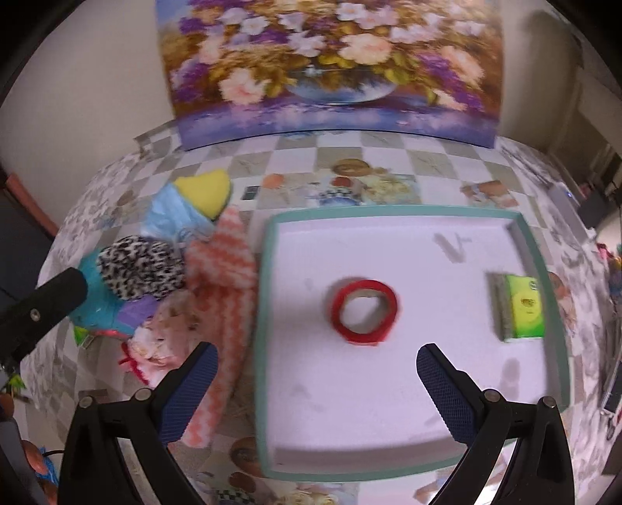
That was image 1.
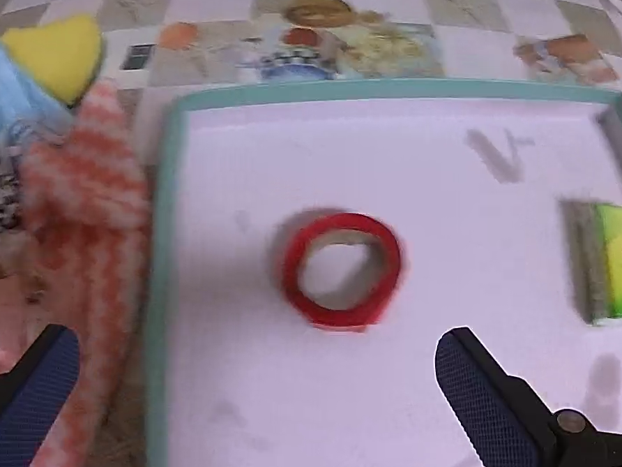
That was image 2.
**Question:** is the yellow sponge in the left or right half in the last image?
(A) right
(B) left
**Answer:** (B)

